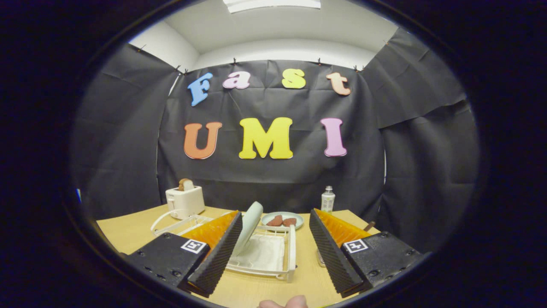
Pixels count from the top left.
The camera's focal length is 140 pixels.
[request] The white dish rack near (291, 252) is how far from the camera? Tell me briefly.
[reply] 0.22 m from the camera.
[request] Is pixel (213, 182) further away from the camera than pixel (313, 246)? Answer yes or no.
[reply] Yes
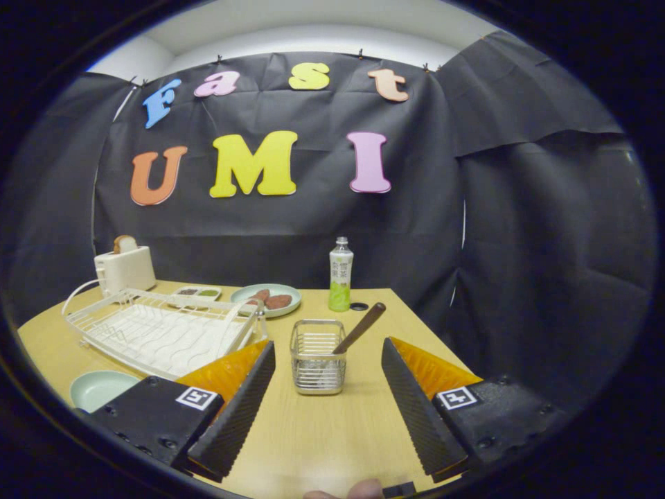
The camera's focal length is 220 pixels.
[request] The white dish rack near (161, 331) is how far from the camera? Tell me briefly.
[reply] 0.33 m from the camera.
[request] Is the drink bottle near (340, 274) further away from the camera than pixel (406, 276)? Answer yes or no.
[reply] No
